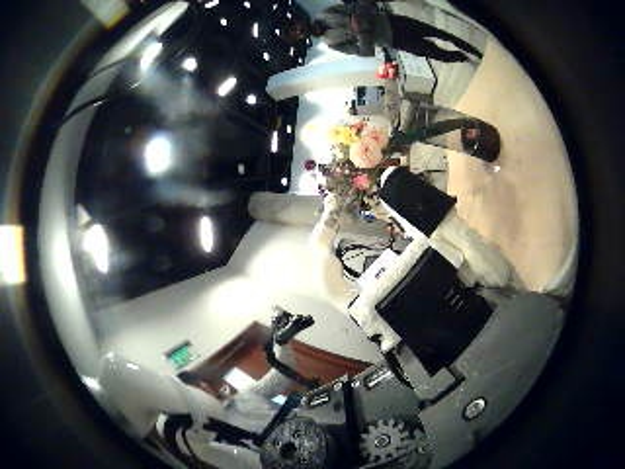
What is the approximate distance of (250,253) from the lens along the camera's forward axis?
9.836 feet

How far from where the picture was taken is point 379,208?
1.278 ft

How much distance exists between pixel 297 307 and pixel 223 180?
297.5cm

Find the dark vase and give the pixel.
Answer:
[475, 137]

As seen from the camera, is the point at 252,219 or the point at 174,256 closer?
the point at 174,256

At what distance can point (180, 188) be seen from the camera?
6.668ft

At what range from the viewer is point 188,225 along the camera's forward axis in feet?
7.509

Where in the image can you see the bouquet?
(352, 147)

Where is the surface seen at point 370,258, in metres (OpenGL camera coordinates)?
(0.997, -0.447, -2.248)

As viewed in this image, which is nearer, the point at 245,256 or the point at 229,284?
the point at 229,284

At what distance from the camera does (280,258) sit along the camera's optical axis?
8.965ft

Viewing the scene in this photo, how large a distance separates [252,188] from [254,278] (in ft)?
8.080

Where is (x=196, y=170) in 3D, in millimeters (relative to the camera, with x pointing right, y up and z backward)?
(-2134, 1148, -2261)

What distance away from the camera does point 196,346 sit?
1.028 metres

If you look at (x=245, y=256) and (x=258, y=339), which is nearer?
(x=258, y=339)

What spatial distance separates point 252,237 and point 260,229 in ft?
0.943

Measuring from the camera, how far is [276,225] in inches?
139.05

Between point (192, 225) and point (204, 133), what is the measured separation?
72.49 inches

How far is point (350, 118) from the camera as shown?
3.926 meters
